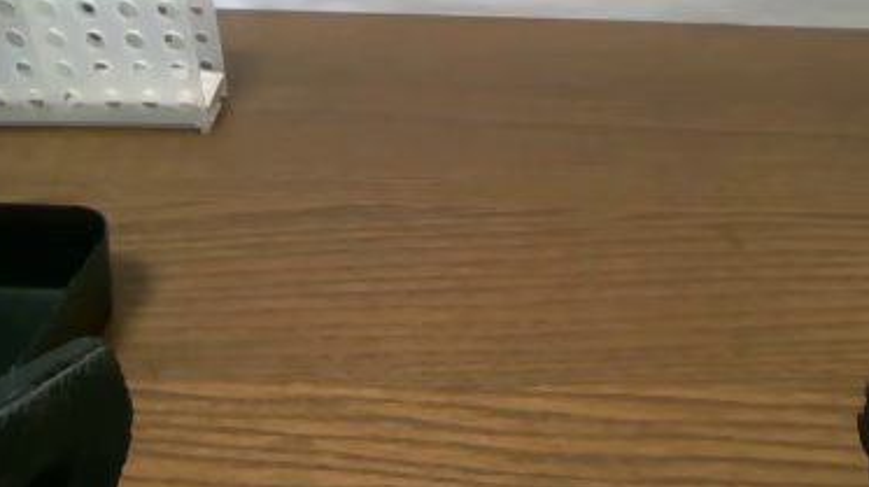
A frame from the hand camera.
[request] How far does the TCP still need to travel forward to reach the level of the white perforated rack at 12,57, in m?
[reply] About 0.330 metres
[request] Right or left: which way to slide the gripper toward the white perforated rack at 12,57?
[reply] Left
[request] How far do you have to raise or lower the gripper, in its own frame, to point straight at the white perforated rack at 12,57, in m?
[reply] Down by 0.083 metres
